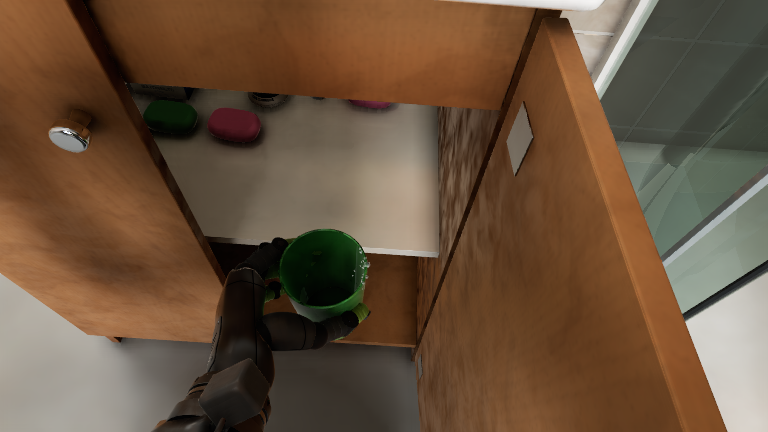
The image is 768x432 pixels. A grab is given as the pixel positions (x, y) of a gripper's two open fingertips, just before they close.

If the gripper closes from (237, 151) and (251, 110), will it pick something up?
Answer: Yes

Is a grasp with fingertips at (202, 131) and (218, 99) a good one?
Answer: No

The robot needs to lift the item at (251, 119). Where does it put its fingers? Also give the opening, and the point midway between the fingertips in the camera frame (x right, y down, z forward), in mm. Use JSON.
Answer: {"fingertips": [[205, 133], [263, 136]], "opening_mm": 89, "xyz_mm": [-232, -125, 746]}

